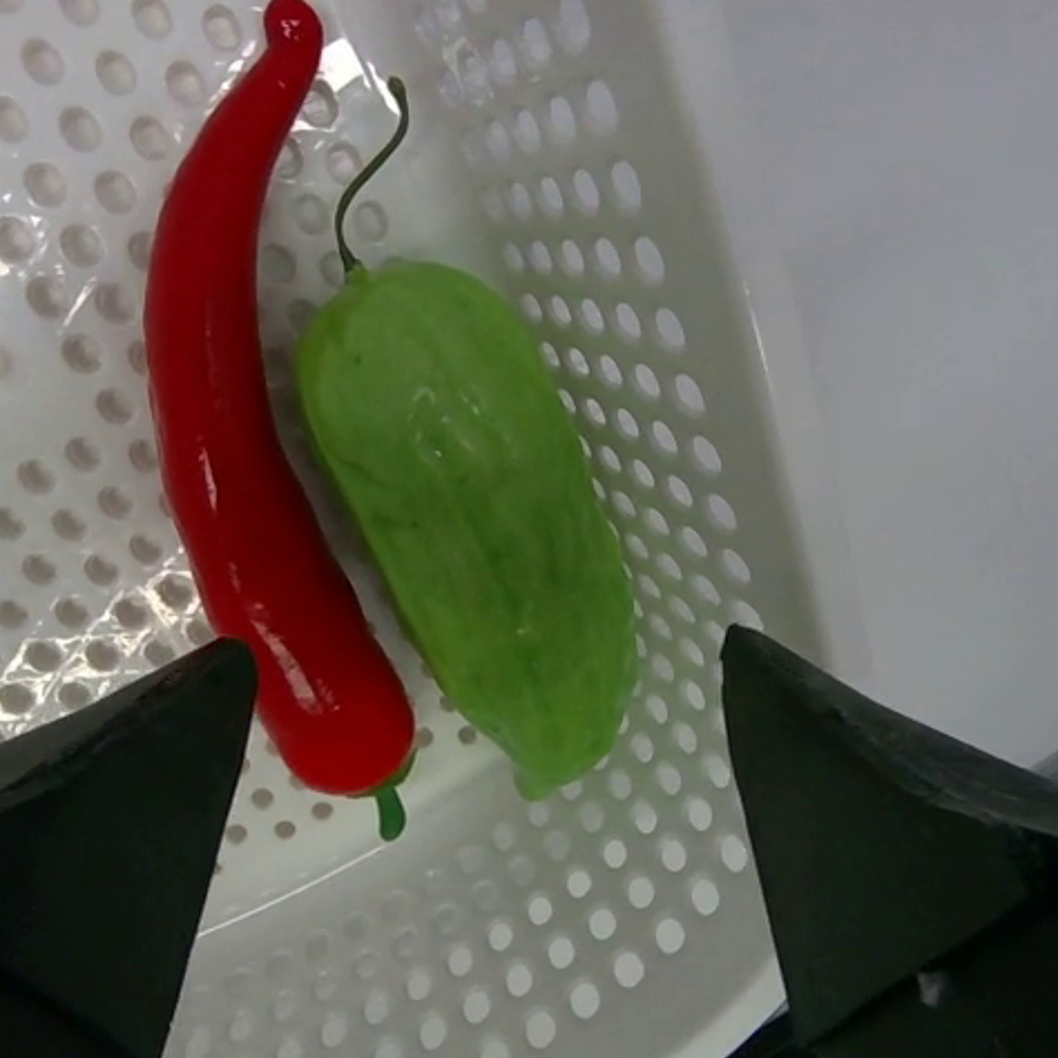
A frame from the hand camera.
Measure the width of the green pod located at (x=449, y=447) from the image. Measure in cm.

4.4 cm

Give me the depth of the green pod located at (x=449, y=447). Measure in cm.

15.6 cm

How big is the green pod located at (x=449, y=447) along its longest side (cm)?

11.4 cm

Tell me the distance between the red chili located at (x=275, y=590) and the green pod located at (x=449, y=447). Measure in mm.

48 mm

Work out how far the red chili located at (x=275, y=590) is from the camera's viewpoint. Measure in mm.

174 mm

